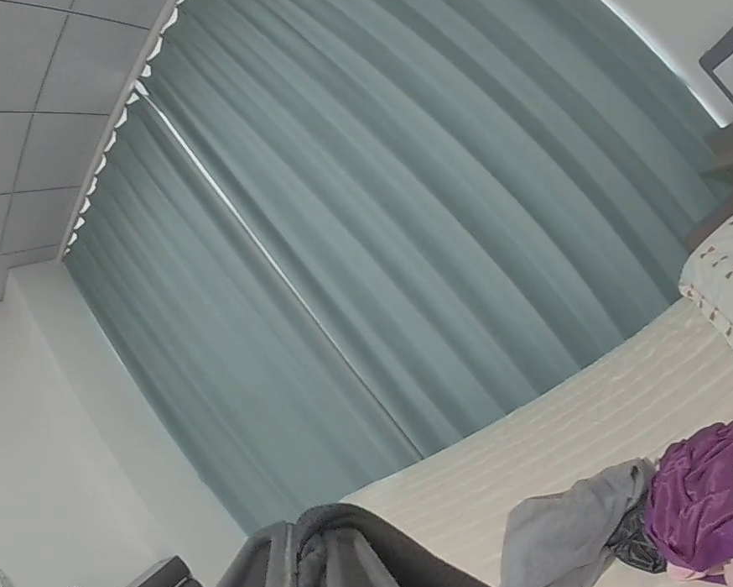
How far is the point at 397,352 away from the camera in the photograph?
188.0 centimetres

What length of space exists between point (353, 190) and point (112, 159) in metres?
1.728

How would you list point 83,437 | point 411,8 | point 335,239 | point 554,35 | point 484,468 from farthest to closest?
point 83,437 → point 335,239 → point 411,8 → point 554,35 → point 484,468

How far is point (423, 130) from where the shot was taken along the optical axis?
1.624 m

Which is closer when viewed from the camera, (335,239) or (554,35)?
(554,35)

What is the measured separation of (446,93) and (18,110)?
2.095 m

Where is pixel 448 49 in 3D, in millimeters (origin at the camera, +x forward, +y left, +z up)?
(1513, -326, 904)

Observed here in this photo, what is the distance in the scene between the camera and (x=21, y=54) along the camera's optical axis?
1.491 m

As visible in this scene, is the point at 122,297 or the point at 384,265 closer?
the point at 384,265

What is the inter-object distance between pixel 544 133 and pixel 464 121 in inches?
11.54

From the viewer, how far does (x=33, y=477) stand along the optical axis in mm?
2167

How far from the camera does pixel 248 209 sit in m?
2.037

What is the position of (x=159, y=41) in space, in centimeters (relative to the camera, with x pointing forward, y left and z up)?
(204.8, 110.7, 142.5)

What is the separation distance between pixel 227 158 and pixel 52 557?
260.2 centimetres

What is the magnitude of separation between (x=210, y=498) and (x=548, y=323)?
2401 millimetres

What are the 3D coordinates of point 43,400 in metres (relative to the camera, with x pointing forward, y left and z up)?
(2.502, 2.272, -0.767)

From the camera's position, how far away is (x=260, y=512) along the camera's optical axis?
2523mm

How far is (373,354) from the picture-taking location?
76.00 inches

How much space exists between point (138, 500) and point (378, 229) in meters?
2.231

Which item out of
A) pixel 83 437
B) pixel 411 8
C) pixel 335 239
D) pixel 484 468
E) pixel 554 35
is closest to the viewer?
pixel 484 468

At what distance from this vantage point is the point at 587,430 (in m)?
0.921

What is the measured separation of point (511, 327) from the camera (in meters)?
1.662

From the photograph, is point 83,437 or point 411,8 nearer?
point 411,8
